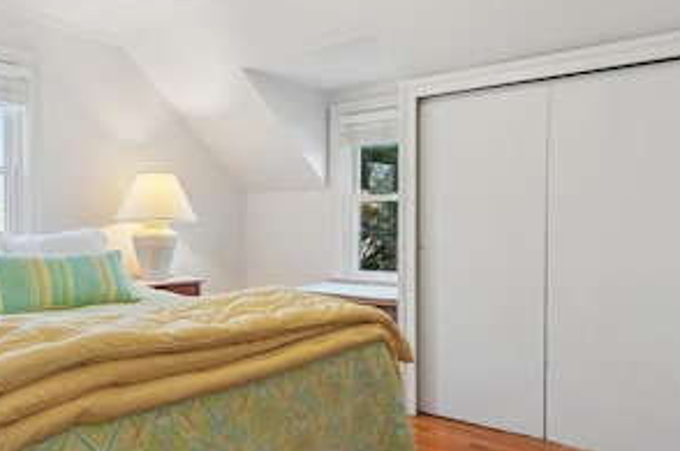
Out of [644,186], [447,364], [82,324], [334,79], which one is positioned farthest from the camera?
[334,79]

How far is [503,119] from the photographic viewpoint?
3.31 metres

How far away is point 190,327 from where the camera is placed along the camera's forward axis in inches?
67.8

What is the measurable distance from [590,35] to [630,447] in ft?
6.32

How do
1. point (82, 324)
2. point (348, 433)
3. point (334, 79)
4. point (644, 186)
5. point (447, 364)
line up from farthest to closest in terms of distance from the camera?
point (334, 79), point (447, 364), point (644, 186), point (348, 433), point (82, 324)

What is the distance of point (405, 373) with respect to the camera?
361cm

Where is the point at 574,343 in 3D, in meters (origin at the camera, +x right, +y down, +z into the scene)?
(1.14, 0.58, 3.09)

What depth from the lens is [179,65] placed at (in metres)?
4.04

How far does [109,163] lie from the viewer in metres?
4.04

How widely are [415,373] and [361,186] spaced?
1.52m

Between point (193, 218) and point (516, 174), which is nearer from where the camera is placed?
point (516, 174)

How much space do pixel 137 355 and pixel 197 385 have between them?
191 mm

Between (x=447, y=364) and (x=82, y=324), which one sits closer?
(x=82, y=324)

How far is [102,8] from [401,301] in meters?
2.46

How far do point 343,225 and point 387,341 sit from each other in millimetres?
2137

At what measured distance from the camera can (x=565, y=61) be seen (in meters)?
3.07

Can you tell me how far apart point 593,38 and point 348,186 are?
2024 mm

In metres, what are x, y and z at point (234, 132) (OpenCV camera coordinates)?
(-0.78, -0.67, 4.42)

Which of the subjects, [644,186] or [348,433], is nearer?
[348,433]

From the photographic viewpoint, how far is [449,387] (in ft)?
11.5

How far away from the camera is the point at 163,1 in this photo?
3477mm

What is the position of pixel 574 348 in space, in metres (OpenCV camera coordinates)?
(1.14, 0.60, 3.09)

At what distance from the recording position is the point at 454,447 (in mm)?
3045
